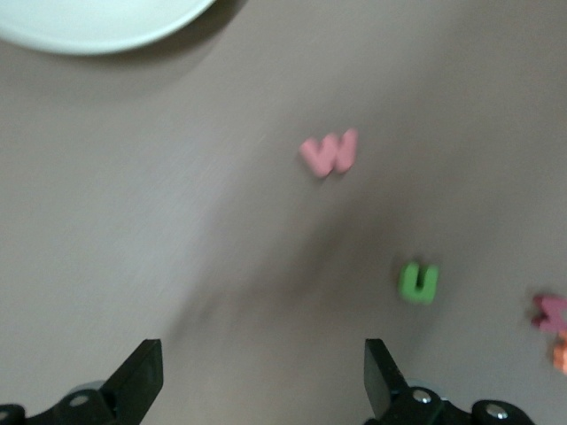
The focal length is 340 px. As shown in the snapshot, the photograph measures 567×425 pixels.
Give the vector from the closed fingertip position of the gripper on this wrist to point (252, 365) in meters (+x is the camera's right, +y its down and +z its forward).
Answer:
(-0.012, 0.036, 0.061)

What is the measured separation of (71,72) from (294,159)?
5.80 inches

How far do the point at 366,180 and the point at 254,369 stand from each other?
146mm

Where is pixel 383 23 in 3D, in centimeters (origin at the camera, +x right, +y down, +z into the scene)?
(6.5, -12.9, 22.8)

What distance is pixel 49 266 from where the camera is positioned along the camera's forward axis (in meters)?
0.21

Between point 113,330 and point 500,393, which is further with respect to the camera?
point 500,393

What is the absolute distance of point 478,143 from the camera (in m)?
0.24

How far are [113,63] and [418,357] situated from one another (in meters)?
0.28

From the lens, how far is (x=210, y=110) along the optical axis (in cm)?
21.8

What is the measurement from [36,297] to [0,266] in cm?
2.8

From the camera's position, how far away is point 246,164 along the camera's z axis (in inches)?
8.71

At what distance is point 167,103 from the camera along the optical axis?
215 millimetres

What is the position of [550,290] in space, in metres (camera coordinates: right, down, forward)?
(0.193, 0.054, 0.248)

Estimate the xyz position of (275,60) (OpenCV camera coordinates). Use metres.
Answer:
(-0.007, -0.101, 0.221)

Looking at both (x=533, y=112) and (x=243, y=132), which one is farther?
(x=533, y=112)

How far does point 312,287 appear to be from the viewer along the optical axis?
22.8 cm

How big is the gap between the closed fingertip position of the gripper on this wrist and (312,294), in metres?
0.07

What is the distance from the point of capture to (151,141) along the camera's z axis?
21.5 centimetres

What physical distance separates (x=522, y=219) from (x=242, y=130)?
0.21m

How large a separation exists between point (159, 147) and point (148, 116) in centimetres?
2.0

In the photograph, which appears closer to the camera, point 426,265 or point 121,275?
point 121,275

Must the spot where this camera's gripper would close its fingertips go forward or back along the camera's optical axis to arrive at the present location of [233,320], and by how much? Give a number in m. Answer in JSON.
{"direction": "forward", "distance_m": 0.059}

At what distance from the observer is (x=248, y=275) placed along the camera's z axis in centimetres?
22.3

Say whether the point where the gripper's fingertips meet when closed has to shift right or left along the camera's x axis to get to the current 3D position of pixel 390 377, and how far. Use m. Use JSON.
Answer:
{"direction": "right", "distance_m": 0.046}

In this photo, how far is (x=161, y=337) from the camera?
8.60 inches
